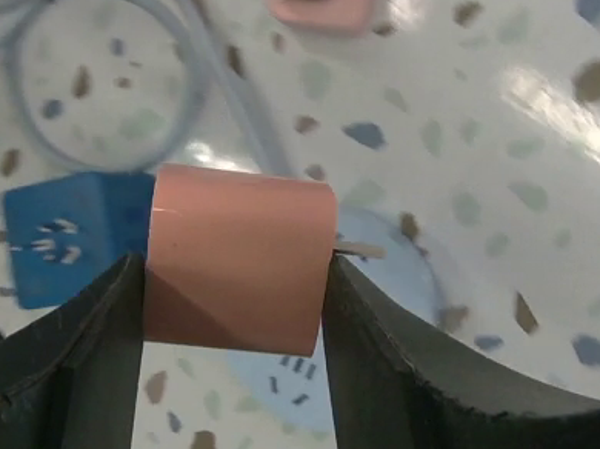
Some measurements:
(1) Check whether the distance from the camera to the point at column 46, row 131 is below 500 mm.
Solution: Yes
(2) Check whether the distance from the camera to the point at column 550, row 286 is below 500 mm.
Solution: Yes
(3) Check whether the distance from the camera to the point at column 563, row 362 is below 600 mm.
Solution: Yes
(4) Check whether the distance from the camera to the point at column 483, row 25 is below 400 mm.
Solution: Yes
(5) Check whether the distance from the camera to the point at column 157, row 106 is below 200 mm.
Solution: No
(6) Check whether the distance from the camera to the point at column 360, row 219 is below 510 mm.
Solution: Yes
